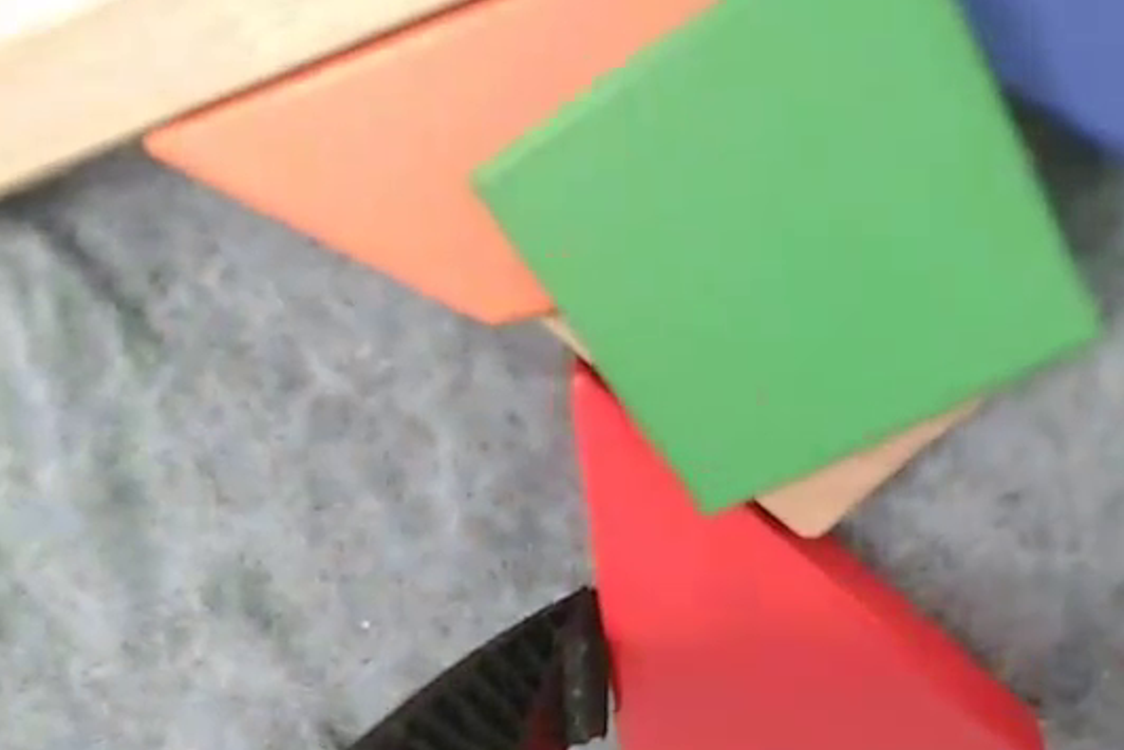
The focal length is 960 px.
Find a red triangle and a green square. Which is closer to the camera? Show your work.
Red triangle: at (808, 727), depth ~ 11.0 cm
Green square: at (789, 229), depth ~ 7.5 cm
Comparison: 7.5 < 11.0
Answer: green square
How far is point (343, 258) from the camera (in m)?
0.10
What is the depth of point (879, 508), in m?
0.10
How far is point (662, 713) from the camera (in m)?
0.11
